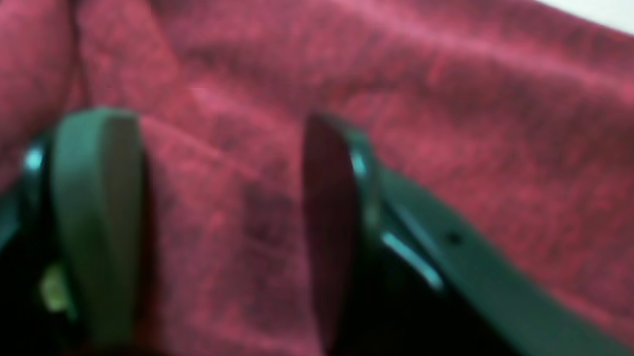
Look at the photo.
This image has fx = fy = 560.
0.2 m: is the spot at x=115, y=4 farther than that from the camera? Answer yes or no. no
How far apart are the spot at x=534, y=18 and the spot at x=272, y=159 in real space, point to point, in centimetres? 7.2 cm
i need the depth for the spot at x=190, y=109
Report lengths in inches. 4.8 in
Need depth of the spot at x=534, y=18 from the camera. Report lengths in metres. 0.142 m
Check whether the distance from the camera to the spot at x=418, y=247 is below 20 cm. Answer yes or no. yes
